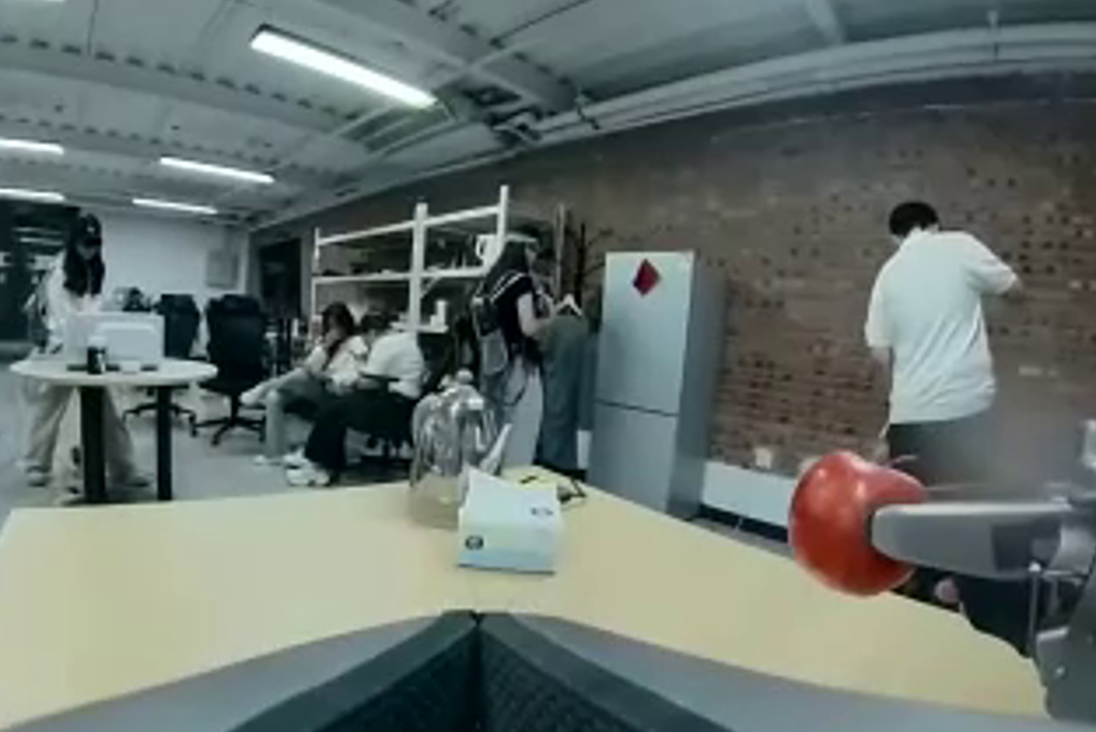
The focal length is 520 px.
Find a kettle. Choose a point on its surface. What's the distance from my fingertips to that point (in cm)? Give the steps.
Where the fingertips would meet: pixel (509, 610), depth ≈ 11.0 cm
Kettle: pixel (453, 436), depth ≈ 79.9 cm
Forward = object depth − fingertip depth = 79.9 − 11.0 = 68.9 cm
Right of the fingertips ≈ -3.9 cm
Down from the fingertips ≈ 5.1 cm
Distance = √(forward² + right² + down²) = √(68.9² + (-3.9)² + 5.1²) = 69.2 cm
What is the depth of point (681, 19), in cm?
244.6
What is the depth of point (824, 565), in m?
0.232
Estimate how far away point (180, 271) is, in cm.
486.0
